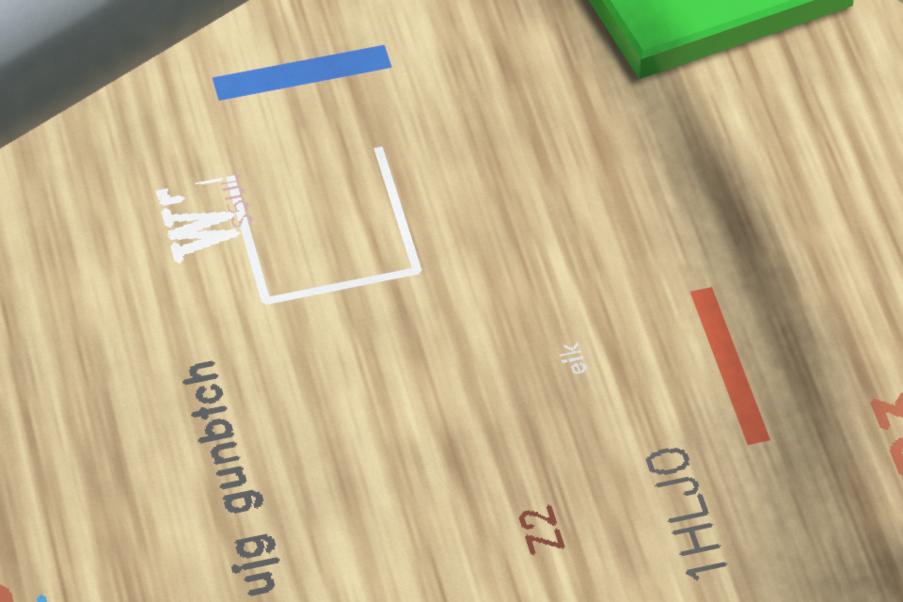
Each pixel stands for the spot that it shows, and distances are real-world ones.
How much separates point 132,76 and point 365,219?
0.373ft

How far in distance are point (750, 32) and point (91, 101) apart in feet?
0.818

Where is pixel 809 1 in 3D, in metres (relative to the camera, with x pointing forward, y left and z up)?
(1.416, -0.135, 0.113)

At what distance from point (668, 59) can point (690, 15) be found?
0.76 inches

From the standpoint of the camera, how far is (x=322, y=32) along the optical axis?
1.425 meters

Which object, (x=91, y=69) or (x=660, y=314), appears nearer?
(x=91, y=69)

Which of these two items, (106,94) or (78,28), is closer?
(78,28)

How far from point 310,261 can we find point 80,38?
2.077 ft

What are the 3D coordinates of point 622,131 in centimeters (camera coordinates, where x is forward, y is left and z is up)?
(139.3, -6.4, 6.3)

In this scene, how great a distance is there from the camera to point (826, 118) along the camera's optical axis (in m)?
1.396

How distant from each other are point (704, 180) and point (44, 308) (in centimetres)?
24.6

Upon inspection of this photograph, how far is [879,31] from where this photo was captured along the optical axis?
1424mm

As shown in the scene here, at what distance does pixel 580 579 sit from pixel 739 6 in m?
0.259

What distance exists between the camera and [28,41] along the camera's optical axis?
0.720 metres

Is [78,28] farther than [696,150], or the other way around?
[696,150]

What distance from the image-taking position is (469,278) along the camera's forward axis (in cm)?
134.9

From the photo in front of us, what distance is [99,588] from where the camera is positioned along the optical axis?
49.86 inches

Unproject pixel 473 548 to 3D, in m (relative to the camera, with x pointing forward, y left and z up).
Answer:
(1.276, -0.008, -0.084)

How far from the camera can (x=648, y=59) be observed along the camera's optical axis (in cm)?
140.0

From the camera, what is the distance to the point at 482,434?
4.285 ft

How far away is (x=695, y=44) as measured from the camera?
1.406 m
